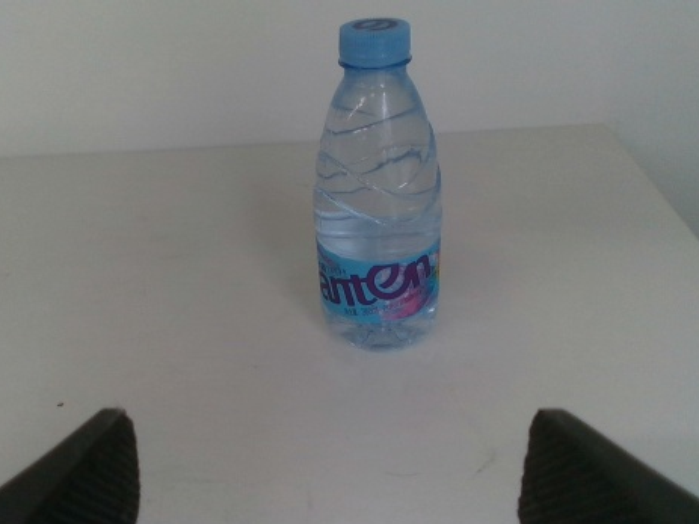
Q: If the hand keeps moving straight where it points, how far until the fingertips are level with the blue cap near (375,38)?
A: Roughly 19.8 centimeters ahead of the tips.
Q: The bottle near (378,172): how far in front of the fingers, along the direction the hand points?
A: Estimated 20.5 centimeters.
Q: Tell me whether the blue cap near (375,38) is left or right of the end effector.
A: That's right.
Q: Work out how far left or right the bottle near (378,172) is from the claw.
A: Roughly 3.0 centimeters right.
